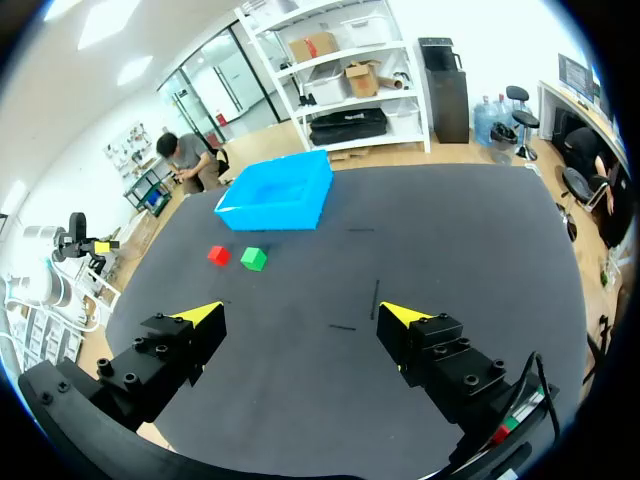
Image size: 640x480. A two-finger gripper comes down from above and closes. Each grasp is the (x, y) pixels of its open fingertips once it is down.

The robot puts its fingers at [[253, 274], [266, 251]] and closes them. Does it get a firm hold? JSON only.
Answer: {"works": true}

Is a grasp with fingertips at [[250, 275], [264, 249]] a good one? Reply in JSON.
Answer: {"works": true}

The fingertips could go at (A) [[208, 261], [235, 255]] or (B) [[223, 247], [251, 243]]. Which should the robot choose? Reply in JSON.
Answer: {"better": "A", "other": "misses"}

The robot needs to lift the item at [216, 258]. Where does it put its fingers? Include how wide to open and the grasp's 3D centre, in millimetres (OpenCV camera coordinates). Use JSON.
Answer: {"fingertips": [[212, 267], [229, 247]], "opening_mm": 58, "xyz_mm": [-188, 53, 426]}

